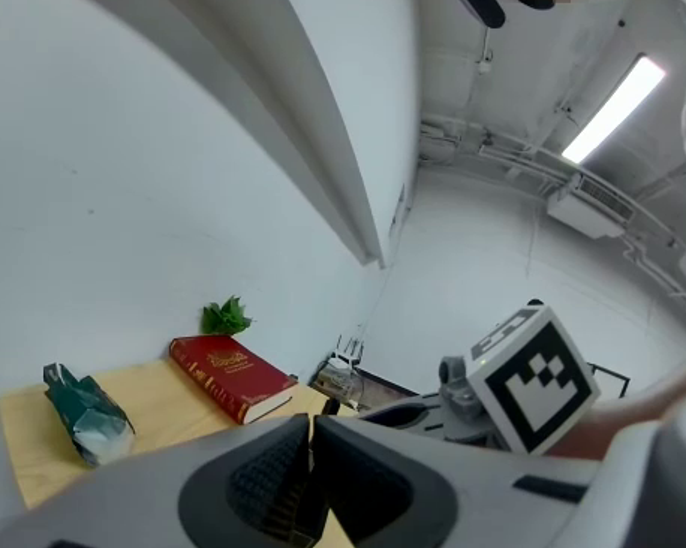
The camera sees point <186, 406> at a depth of 0.313 metres.
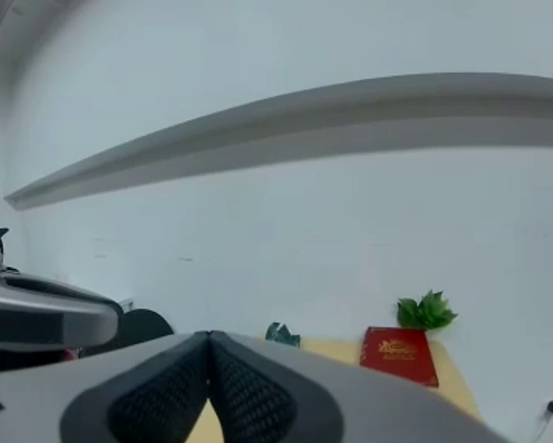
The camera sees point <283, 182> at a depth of 0.808 metres.
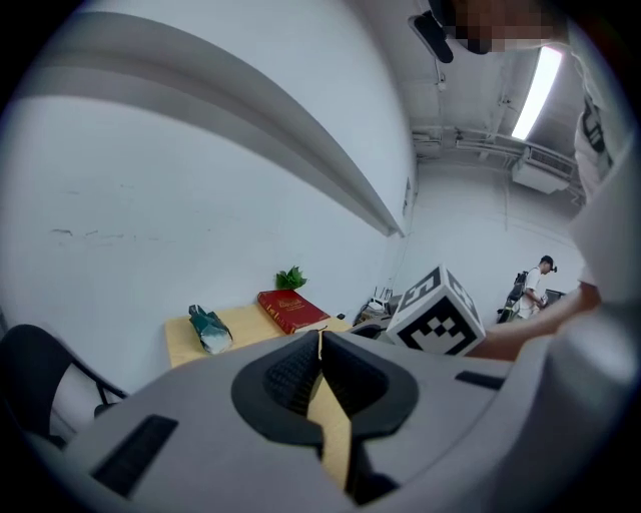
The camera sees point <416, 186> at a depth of 2.471 metres.
